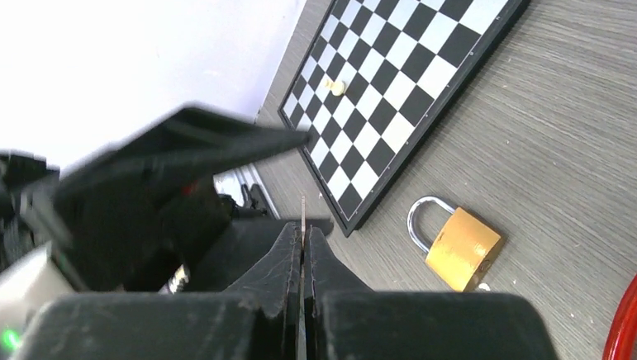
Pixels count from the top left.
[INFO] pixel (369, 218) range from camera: 452 millimetres.
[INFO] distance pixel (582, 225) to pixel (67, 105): 836 millimetres.
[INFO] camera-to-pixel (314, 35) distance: 632 millimetres.
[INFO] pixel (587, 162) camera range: 272 millimetres.
